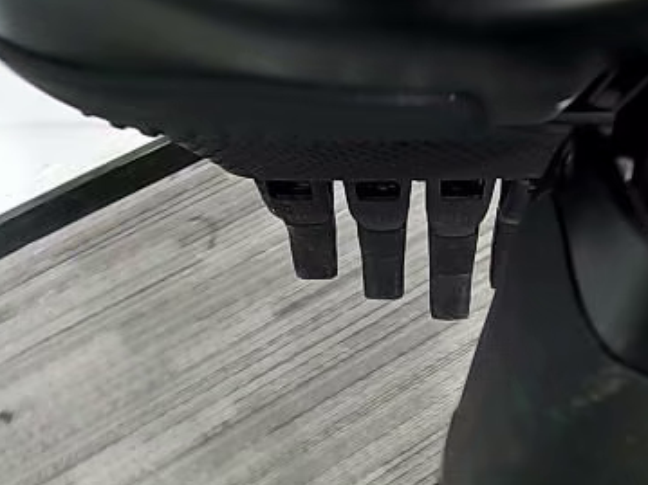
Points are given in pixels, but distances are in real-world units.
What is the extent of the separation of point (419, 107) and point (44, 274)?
612mm

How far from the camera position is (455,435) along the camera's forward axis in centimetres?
8.0

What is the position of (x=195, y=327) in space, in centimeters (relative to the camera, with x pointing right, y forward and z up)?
(-12.5, 57.9, -8.6)

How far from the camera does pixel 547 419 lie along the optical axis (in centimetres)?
6.1

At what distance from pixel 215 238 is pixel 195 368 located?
13.2 centimetres

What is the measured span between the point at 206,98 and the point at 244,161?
2.2 cm

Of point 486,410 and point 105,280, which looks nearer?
point 486,410

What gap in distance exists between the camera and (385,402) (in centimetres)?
54.4

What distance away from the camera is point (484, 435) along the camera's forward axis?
7.0 cm

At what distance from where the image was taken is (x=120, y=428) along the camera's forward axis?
22.26 inches

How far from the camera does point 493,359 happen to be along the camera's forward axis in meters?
0.070

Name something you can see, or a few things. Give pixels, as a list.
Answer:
- grey carpet (89, 449)

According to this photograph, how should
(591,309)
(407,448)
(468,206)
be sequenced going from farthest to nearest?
1. (407,448)
2. (468,206)
3. (591,309)

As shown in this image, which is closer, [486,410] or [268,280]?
[486,410]

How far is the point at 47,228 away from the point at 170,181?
0.126 m

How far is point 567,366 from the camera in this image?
5.8cm

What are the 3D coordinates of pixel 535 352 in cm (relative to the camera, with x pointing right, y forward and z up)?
(2.5, 6.2, -1.3)

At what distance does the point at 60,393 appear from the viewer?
1.895 feet
